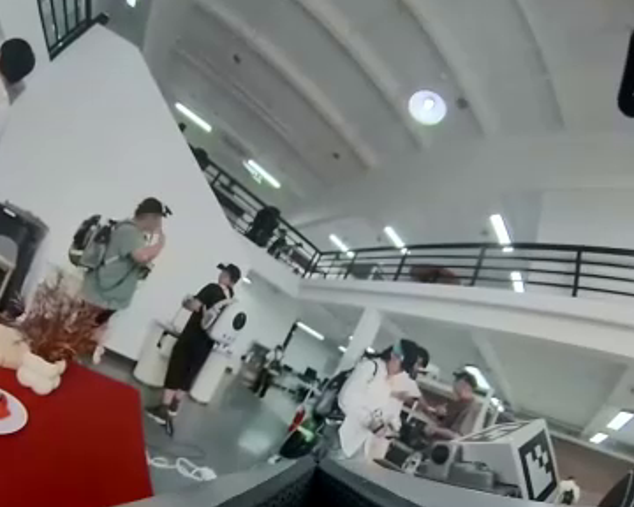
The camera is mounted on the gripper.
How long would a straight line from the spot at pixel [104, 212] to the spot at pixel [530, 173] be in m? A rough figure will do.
5.9 meters

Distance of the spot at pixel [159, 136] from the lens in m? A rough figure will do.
Somewhere near 3.2 meters.

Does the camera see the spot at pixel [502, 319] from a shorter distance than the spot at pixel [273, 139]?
Yep.

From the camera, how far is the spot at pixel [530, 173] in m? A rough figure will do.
Approximately 3.7 meters.

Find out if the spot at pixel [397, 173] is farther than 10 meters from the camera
Nope.

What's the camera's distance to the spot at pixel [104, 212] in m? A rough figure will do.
2.7 meters, roughly.

